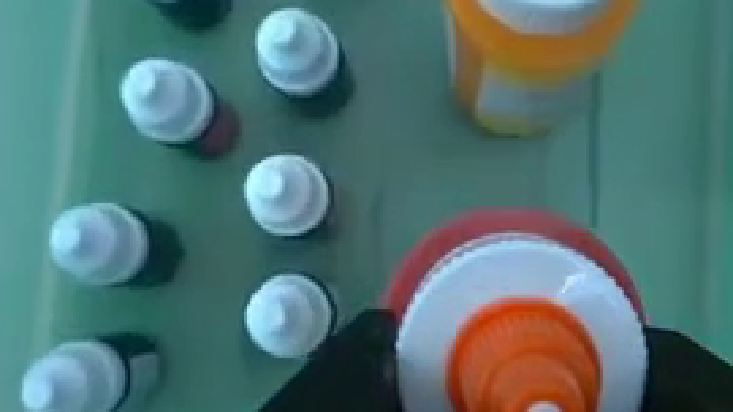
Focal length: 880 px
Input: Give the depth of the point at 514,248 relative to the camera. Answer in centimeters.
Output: 9.4 centimeters.
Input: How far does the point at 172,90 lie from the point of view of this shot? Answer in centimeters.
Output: 19.4 centimeters.
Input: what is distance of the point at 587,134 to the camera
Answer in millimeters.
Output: 224 millimeters.
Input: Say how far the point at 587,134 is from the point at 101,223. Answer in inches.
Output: 4.7 inches.
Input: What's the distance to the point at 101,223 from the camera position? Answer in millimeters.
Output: 193 millimeters.
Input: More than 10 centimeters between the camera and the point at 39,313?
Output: Yes.
